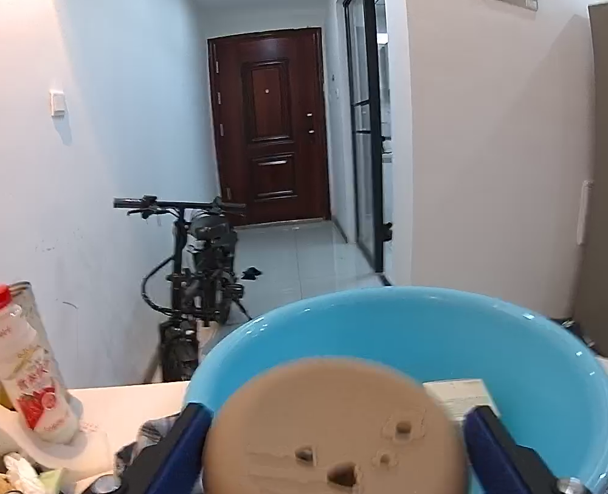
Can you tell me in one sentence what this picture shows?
A view across a pale table with a blue basin and a bottle on it, looking toward a hallway with a parked bike and a dark reddish-brown door at the end.
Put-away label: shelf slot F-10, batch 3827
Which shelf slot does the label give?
Slot F-10
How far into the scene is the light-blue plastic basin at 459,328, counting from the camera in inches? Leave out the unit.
13.0
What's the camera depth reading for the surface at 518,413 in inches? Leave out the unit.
10.2
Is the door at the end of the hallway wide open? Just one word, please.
No
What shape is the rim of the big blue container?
Its rim is round.
